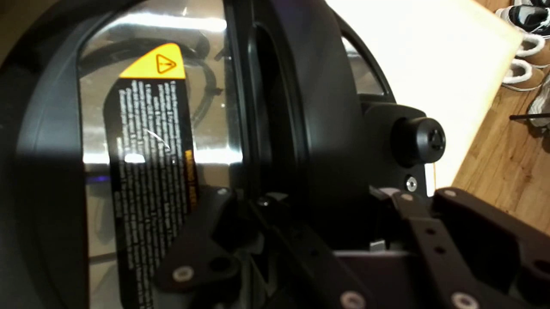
Compute the depth of the point at (x=518, y=206) in camera coordinates. Answer in cm.
Roughly 125.9 centimeters.
Is the point at (x=466, y=96) more remote from the camera than the point at (x=501, y=180)?
No.
How far into the scene is the point at (x=300, y=262), counting from the camera? Answer in cm.
About 8.5 centimeters.
